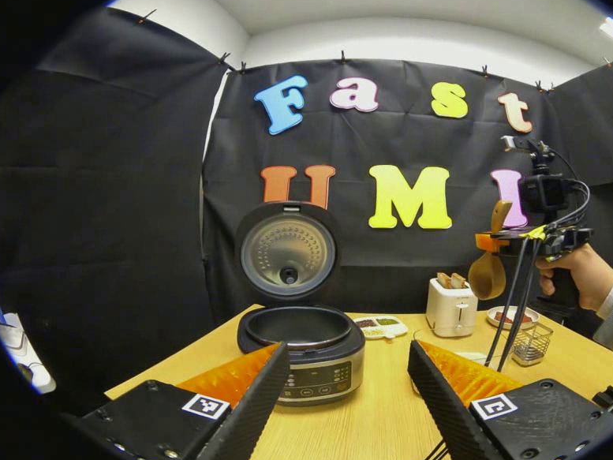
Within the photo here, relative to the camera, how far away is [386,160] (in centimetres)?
95.5

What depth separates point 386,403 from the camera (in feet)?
1.044

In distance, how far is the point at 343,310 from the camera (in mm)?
946

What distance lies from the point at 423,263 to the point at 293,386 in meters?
0.749

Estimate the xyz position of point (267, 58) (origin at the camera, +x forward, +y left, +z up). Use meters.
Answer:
(1.066, 0.277, 1.047)

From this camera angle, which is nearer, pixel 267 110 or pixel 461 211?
pixel 461 211

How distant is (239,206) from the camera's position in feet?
3.468

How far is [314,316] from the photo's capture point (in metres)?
0.480

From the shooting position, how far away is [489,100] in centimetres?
82.3

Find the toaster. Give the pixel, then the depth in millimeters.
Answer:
[451,307], 564 millimeters

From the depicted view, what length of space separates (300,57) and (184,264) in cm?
125.7

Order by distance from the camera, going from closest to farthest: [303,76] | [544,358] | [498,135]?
[544,358] → [498,135] → [303,76]

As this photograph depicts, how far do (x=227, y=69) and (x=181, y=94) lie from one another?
0.409 m

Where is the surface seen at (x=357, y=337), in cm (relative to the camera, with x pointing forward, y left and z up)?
(37.6, -7.8, -20.2)

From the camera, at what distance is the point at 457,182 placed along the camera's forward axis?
87.8 cm

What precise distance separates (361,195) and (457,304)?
0.592 metres

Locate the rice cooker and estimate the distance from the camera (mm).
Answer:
(304, 349), 345 mm

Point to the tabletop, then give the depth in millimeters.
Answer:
[360,424], 273 millimeters

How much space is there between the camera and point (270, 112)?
1.045 meters

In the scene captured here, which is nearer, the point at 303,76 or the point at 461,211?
the point at 461,211
